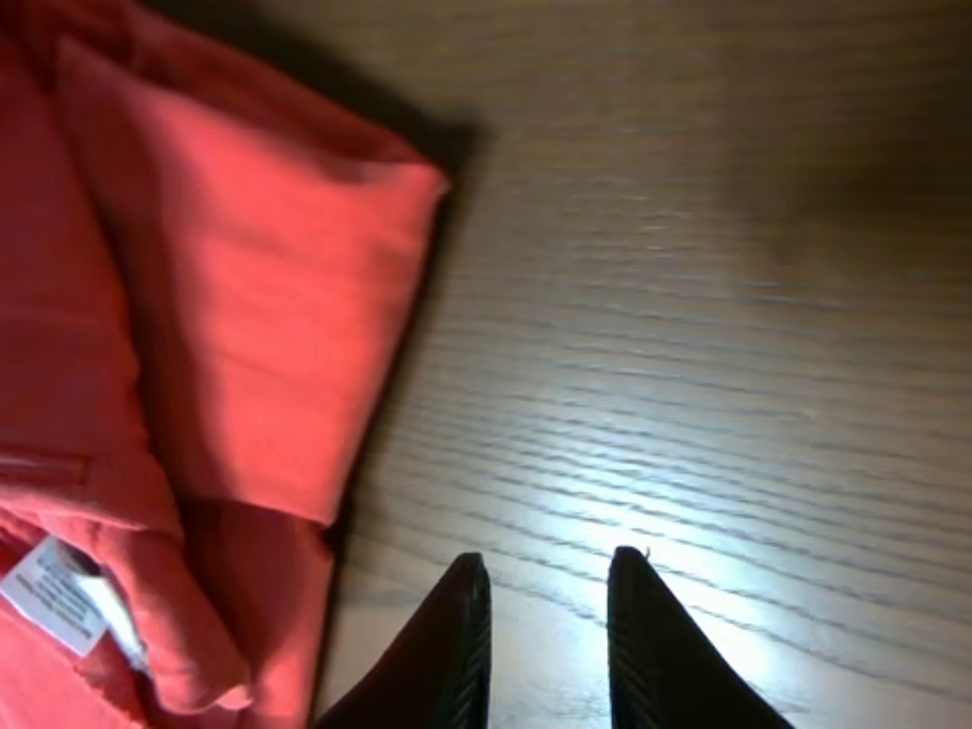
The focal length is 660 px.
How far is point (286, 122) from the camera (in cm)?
17.8
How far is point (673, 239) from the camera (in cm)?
16.1
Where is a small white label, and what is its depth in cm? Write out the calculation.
Pixel: (39, 588)
Edge pixels: (23, 559), (100, 637)
Size in pixels = √((100 - 23)² + (637 - 559)²) = 110 px
True size ≈ 3.2 cm
Depth = focal length · true size / size in pixels = 660 · 3.2 / 110 = 19.2 cm
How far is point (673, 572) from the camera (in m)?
0.18
